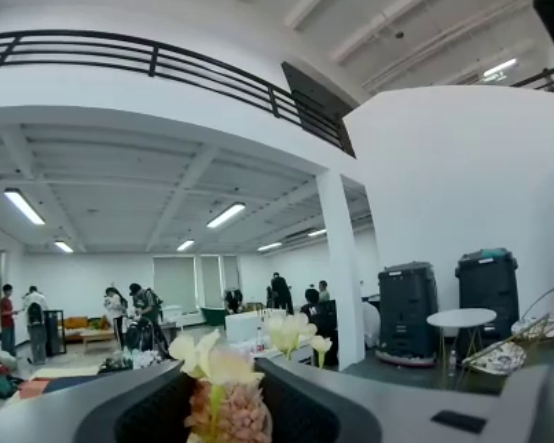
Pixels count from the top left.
Operator: Is the spot at pixel 382,165 further back in the scene than the spot at pixel 259,200? Reply YES or NO.
Robot: NO.
Operator: Checking: how far is the spot at pixel 173,165 from my camera right now? Tell me briefly.
Robot: Estimated at 2.4m.
Operator: Please estimate how far the spot at pixel 382,165 lies from the spot at pixel 319,310. Tell me briefly.
Robot: About 2.3m.
Operator: Calculate the distance from the spot at pixel 329,326 to the spot at pixel 173,165. Tell me briefly.
Robot: About 2.9m apart.
